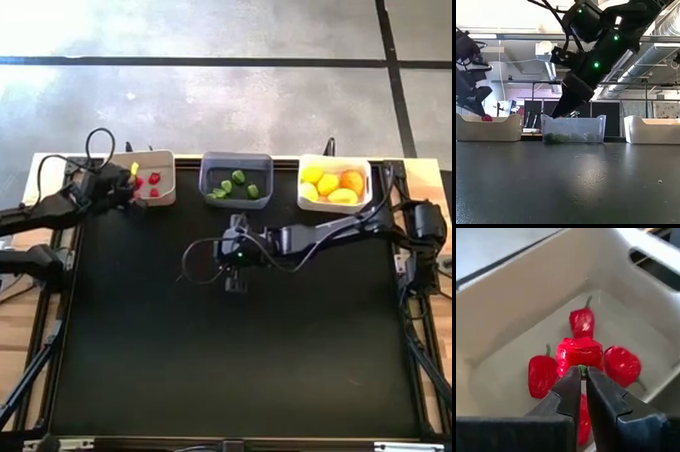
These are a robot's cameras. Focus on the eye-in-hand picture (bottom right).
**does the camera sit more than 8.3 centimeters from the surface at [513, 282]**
yes

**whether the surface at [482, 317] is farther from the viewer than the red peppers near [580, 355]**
yes

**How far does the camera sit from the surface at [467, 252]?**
It's 171.0 centimeters away.

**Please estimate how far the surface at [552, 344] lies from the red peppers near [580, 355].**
Approximately 6.8 centimeters.

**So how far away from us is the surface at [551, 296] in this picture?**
It's 19.9 centimeters away.

